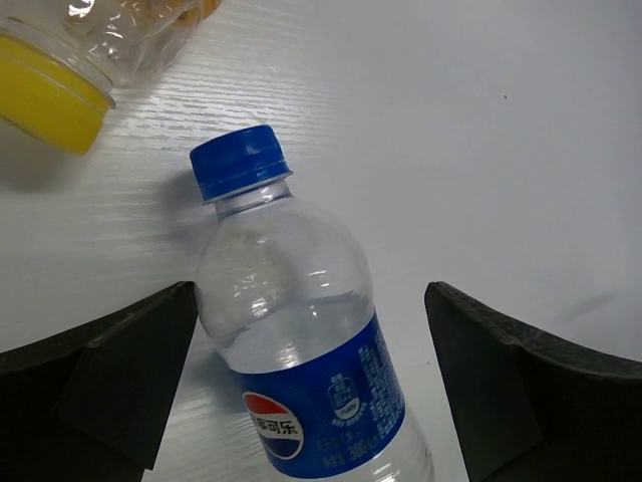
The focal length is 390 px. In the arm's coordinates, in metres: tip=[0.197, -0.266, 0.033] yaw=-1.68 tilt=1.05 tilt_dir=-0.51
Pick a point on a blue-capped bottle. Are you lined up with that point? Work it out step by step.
Blue-capped bottle: pixel (284, 285)
Spot straight below the gripper: (308, 289)
Error right in the picture: about -0.018 m
Error up in the picture: about 0.003 m
Picture right, in the arm's axes = (cos(yaw), sin(yaw)) = (cos(-1.68), sin(-1.68)) = (-0.109, -0.994)
Picture up, in the arm's axes = (-sin(yaw), cos(yaw)) = (0.994, -0.109)
Move = error right * picture right + error up * picture up = -0.018 * (-0.109, -0.994) + 0.003 * (0.994, -0.109) = (0.005, 0.018) m
Goal = tip + move = (0.197, -0.266) + (0.005, 0.018) = (0.202, -0.248) m
Length of the move = sqrt(0.005^2 + 0.018^2) = 0.019 m
Lined up (within 0.02 m)? 0.019 < 0.02, so yes
